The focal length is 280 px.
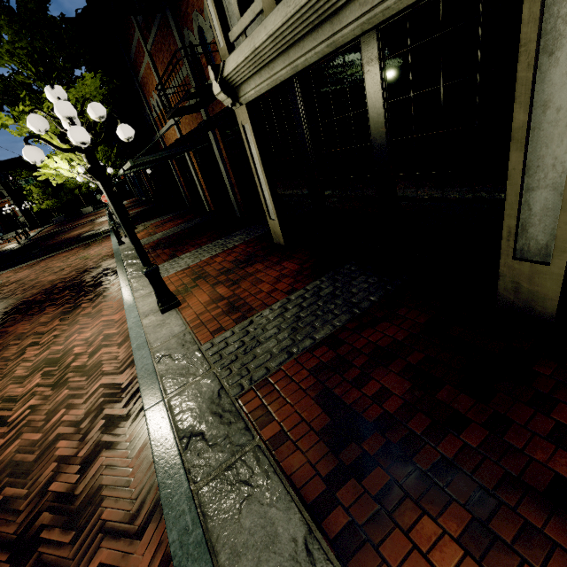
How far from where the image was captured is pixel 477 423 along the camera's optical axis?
7.26 ft

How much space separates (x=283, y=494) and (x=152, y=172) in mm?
25295

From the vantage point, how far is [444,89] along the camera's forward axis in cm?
279

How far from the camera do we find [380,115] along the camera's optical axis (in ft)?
11.2

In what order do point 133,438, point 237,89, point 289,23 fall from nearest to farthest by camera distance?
point 133,438 < point 289,23 < point 237,89

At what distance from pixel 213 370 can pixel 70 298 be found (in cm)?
709

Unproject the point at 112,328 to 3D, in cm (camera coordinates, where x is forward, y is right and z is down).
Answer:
(570, -343, 90)

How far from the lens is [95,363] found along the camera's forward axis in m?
4.71

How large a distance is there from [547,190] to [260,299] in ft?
12.3

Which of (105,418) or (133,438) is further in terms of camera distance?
(105,418)

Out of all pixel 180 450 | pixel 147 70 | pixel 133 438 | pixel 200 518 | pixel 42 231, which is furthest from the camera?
pixel 42 231

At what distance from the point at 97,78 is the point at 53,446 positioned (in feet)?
46.6

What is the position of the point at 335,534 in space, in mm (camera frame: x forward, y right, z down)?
(1847, 338, 1636)

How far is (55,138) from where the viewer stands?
12.1m

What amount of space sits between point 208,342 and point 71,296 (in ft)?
21.9

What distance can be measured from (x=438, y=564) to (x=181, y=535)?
5.53 ft

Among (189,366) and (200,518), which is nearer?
(200,518)

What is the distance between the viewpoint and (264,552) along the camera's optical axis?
1843 millimetres

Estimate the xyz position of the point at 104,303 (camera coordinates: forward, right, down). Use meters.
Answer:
(7.06, -4.45, 0.50)

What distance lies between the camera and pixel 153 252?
987 cm

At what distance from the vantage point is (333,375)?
3.00 m

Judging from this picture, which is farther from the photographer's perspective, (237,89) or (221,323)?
(237,89)

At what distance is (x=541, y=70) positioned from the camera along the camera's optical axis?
2154mm
